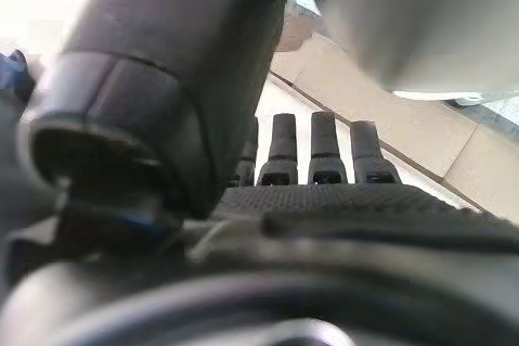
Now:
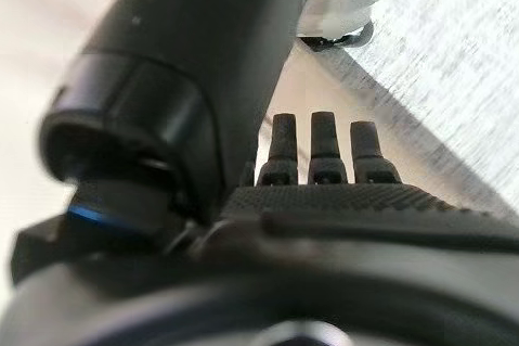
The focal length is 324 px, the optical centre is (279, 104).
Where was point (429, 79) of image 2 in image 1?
out of view
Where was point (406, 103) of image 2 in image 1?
out of view
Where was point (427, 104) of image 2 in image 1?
out of view
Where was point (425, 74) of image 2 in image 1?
out of view
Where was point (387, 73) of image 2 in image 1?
out of view
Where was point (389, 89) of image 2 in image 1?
out of view
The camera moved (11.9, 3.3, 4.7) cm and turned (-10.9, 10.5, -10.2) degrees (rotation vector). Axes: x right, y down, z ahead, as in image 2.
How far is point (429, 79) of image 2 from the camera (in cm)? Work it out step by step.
Match in image 1: out of view, so can't triangulate
Depth ≈ 48.4 cm
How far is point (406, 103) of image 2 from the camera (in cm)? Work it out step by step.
Match in image 1: out of view, so can't triangulate
Depth ≈ 49.3 cm
